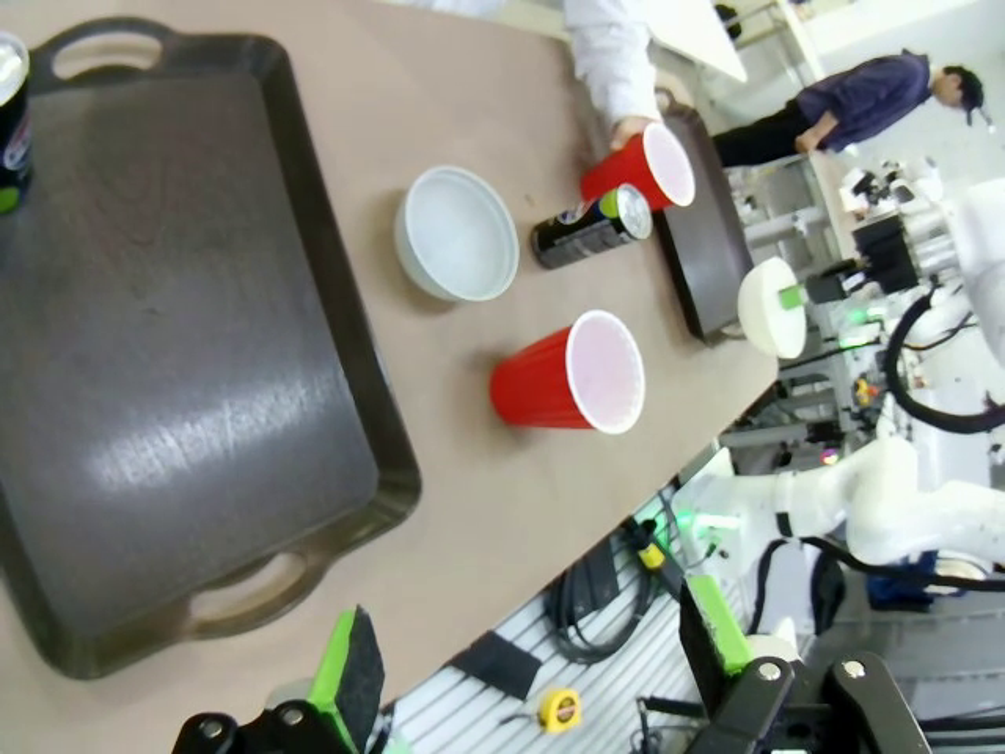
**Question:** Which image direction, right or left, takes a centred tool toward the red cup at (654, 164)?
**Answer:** right

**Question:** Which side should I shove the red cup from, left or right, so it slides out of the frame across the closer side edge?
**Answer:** left

